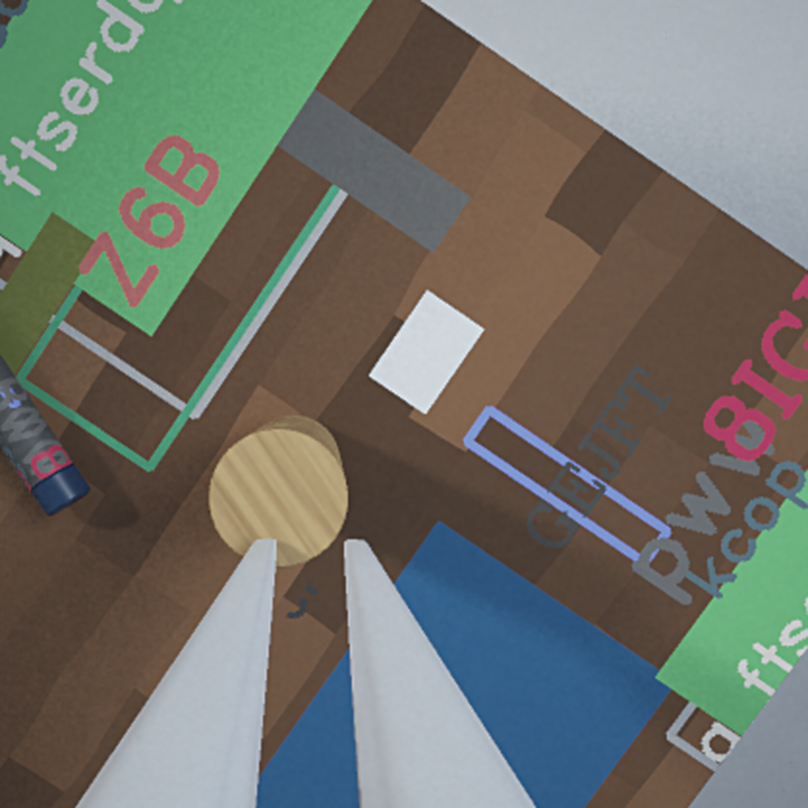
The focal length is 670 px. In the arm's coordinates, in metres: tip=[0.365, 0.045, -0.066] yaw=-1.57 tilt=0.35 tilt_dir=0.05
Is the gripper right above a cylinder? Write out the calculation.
Cylinder: at (281, 490)
Spot straight below the gripper: (310, 544)
Offset right in the picture ≈ -0.008 m
Offset up in the picture ≈ 0.013 m
Picture right, in the arm's axes = (cos(yaw), sin(yaw)) = (cos(-1.57), sin(-1.57)) = (0.001, -1.000)
Picture up, in the arm's axes = (-sin(yaw), cos(yaw)) = (1.000, 0.001)
Move = offset right × picture right + offset up × picture up = -0.008 × (0.001, -1.000) + 0.013 × (1.000, 0.001) = (0.013, 0.008) m
Goal = tip + move = (0.365, 0.045) + (0.013, 0.008) = (0.378, 0.053) m
Length of the move = √(0.013² + 0.008²) = 0.015 m
Lined up (within 0.02 m)? 0.015 < 0.02, so yes
